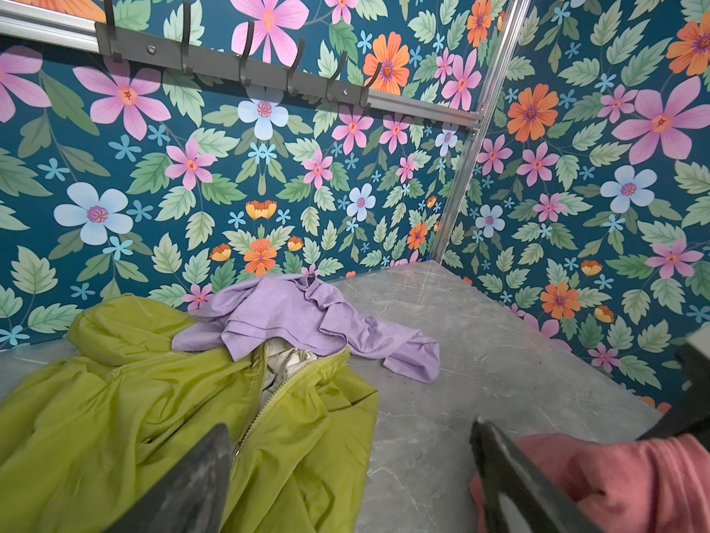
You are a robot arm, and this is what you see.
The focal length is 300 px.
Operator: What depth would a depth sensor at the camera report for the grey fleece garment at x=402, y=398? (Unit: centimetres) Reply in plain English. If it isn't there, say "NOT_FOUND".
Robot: NOT_FOUND
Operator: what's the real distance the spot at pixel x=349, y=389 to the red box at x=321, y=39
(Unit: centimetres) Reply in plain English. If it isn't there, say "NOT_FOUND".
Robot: NOT_FOUND
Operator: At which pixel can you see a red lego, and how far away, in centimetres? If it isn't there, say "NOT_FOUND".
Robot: NOT_FOUND
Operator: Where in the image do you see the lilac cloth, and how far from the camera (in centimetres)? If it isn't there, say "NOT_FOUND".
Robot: x=298, y=319, 46.0 cm
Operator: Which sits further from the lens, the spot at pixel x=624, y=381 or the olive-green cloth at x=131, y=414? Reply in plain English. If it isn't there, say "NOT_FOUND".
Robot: The spot at pixel x=624, y=381, it's more distant.
